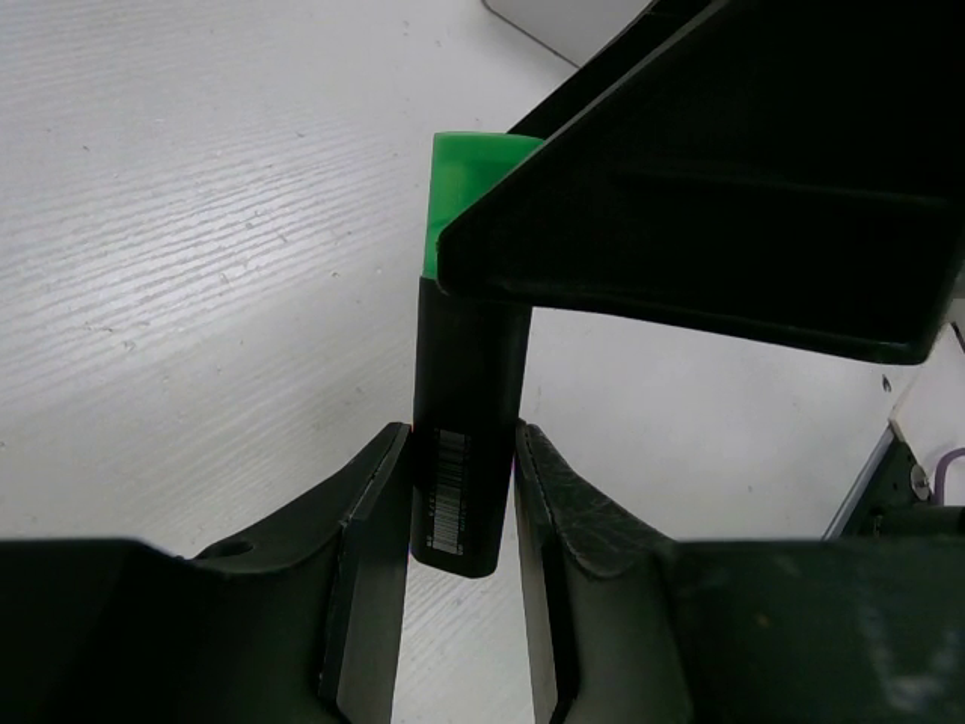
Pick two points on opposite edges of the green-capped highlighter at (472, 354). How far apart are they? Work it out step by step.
True span ~ 2.5 cm
Opposite edges: (417, 351), (524, 358)
Span in the image = sqrt((524 - 417)**2 + (358 - 351)**2) = 107 px
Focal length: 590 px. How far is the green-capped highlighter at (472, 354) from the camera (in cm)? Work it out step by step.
Depth = focal length * true span / span in the image = 590 * 2.5 / 107 = 13.8 cm
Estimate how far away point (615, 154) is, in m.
0.10
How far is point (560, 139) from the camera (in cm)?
9.8
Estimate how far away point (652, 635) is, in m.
0.03
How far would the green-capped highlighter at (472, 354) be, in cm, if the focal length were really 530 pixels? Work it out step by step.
Depth = focal length * true span / span in the image = 530 * 2.5 / 107 = 12.4 cm
